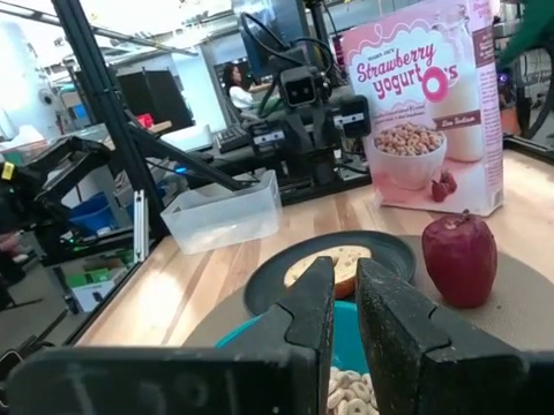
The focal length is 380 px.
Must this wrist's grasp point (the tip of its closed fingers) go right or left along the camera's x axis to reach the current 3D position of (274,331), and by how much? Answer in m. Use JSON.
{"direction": "left", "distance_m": 0.021}

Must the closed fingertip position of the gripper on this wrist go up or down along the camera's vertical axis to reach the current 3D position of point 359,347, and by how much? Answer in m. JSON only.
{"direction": "down", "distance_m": 0.080}

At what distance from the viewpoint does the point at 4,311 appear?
3602 millimetres

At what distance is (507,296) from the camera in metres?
0.331

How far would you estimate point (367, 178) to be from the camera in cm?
75.8

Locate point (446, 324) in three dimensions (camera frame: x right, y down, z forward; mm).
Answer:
(30, 21, 64)

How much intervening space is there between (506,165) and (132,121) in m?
0.716

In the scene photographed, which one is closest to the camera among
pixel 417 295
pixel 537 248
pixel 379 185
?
pixel 417 295

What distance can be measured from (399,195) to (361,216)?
0.081 metres

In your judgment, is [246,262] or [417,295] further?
[246,262]

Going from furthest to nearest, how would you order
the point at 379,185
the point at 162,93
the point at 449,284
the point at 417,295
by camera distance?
1. the point at 162,93
2. the point at 379,185
3. the point at 449,284
4. the point at 417,295

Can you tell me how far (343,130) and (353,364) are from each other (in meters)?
0.380

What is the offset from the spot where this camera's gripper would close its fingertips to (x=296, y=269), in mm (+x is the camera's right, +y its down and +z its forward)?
(3, 54, 339)

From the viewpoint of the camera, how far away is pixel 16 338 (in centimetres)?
299.3

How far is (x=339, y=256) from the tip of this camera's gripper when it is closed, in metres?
0.350

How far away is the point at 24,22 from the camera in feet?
15.899

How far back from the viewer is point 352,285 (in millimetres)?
394

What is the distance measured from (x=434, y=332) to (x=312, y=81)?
0.542 meters

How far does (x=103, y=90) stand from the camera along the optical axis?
0.733 meters

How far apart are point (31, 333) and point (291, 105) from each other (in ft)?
10.601

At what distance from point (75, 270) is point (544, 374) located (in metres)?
3.318

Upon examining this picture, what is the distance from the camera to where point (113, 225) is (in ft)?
9.459

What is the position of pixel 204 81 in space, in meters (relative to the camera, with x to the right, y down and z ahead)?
(-0.936, -1.666, 5.052)

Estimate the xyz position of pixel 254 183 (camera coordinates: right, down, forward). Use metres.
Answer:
(-0.044, -0.048, 0.774)

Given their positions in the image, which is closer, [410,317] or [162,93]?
[410,317]

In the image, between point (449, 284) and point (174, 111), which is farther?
point (174, 111)

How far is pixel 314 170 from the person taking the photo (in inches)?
30.29
